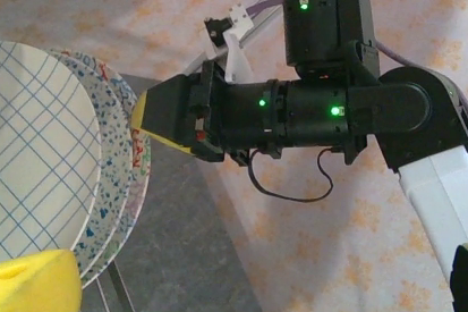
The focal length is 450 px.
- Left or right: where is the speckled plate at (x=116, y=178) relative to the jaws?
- left
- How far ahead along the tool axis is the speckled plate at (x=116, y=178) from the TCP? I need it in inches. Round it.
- 9 in
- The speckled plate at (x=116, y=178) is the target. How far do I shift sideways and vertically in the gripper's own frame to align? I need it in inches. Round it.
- left: 5 in, down: 6 in
